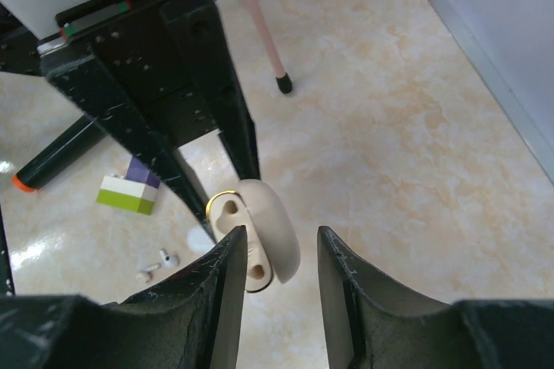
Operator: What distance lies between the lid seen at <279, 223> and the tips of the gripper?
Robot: 0.5 in
